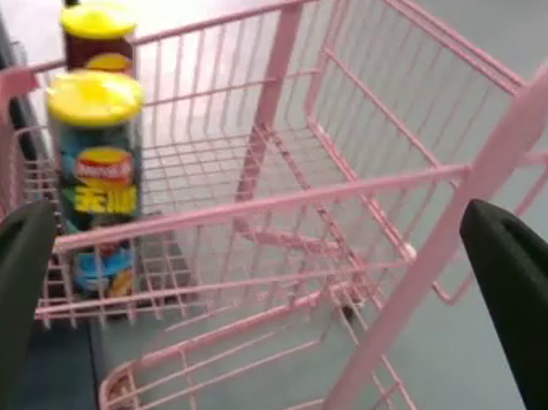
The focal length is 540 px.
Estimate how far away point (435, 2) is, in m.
2.439
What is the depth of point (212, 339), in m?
1.107
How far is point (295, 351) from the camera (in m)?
1.109
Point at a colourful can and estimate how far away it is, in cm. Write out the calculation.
Position in the image: (99, 23)
Endpoints: (63, 36), (127, 39)
Span in pixels = sqrt((127 - 63)^2 + (39 - 36)^2) = 64 px
True span: about 5.7 cm
Distance from the camera = focal length * true span / span in pixels = 540 * 5.7 / 64 = 48.1 cm
